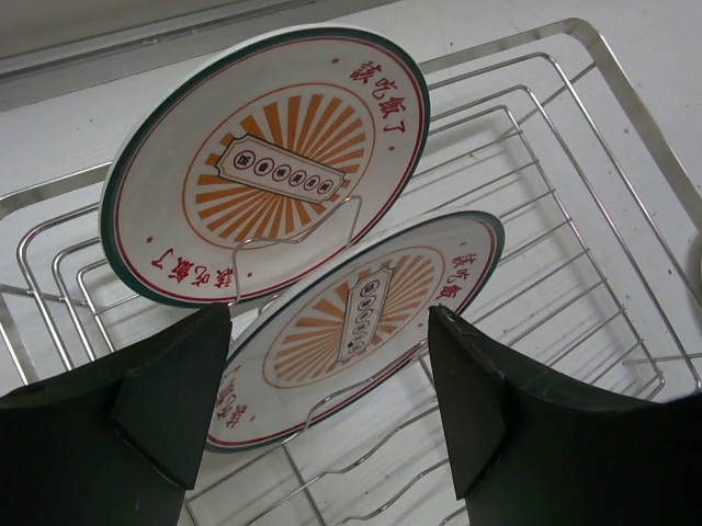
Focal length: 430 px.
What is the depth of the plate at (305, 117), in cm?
19.4
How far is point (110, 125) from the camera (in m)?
0.304
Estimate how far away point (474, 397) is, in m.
0.096
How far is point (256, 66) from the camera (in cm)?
15.7
